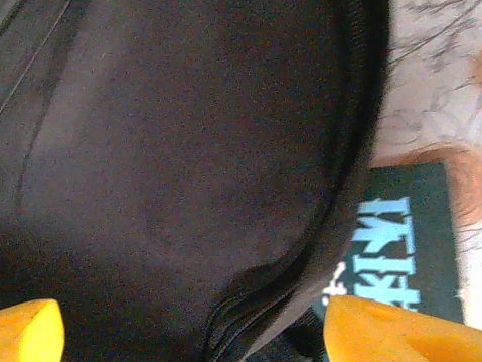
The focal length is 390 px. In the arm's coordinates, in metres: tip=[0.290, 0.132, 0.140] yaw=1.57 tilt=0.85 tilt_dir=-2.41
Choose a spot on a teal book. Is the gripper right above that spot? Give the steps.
Teal book: pixel (399, 262)
Spot straight below the gripper: (342, 268)
Gap right in the image ≈ 0.025 m
Gap up in the image ≈ 0.003 m
Image right, in the arm's axes = (cos(yaw), sin(yaw)) = (cos(1.57), sin(1.57)) = (0.001, 1.000)
Image up, in the arm's axes = (-sin(yaw), cos(yaw)) = (-1.000, 0.001)
Move = gap right × image right + gap up × image up = 0.025 × (0.001, 1.000) + 0.003 × (-1.000, 0.001) = (-0.003, 0.025) m
New position = tip + move = (0.290, 0.132) + (-0.003, 0.025) = (0.287, 0.157) m
Length of the move = √((-0.003)² + 0.025²) = 0.025 m
Lined up (within 0.02 m)? 0.025 ≥ 0.02, so no
